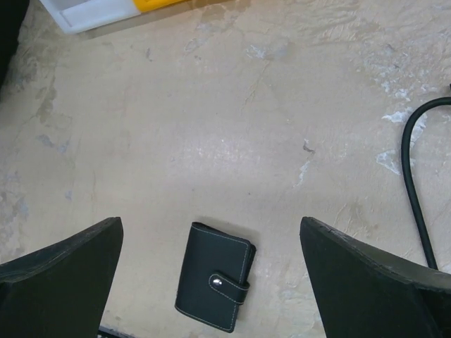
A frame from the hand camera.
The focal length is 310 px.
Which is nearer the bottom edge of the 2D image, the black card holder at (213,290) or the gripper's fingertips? The black card holder at (213,290).
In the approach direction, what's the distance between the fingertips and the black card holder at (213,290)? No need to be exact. 5 cm.
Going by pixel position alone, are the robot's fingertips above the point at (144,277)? Yes.
